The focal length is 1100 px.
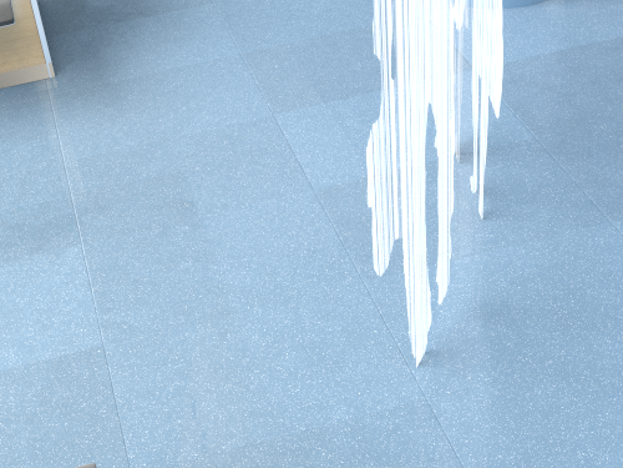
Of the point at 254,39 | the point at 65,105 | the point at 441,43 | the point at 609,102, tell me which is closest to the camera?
the point at 441,43

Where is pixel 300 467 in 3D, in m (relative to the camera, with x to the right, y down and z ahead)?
(-0.02, 0.54, 2.55)

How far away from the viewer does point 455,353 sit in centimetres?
282

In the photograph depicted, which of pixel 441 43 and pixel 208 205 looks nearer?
pixel 441 43

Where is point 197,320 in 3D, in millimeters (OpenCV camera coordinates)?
(-312, 235, 3006)

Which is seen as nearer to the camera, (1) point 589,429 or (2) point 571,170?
(1) point 589,429

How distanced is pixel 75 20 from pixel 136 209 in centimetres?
147

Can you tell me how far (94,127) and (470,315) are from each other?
163 cm

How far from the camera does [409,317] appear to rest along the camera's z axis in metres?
2.64

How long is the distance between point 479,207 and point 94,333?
46.5 inches

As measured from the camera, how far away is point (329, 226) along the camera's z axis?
3.31 metres

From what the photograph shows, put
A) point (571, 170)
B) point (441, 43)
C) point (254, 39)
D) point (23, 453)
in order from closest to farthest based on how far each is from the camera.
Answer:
point (441, 43)
point (23, 453)
point (571, 170)
point (254, 39)

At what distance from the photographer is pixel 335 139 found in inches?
146

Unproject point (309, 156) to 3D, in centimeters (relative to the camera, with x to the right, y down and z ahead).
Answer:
(-1, -25, 362)

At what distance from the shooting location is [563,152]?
3520 mm

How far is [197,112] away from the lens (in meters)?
3.91

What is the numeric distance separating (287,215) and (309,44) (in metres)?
1.11

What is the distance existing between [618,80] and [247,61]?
52.3 inches

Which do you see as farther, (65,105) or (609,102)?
(65,105)

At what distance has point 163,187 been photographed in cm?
355

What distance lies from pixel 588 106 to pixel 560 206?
1.89 feet

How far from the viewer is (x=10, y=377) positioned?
288 cm

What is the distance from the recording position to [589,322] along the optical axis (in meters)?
2.88
